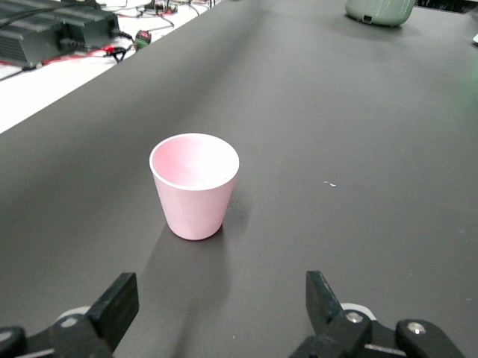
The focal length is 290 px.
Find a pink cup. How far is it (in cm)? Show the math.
Position in the image: (195, 165)
Opposite edges: (185, 133), (214, 232)
Size in the image = sqrt((214 - 185)^2 + (232 - 133)^2) = 103 px
Real size ≈ 9.9 cm
Depth = focal length * real size / size in the image = 290 * 9.9 / 103 = 27.9 cm
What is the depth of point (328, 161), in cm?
40.8
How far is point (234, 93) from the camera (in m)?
0.531
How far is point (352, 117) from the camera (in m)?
0.513
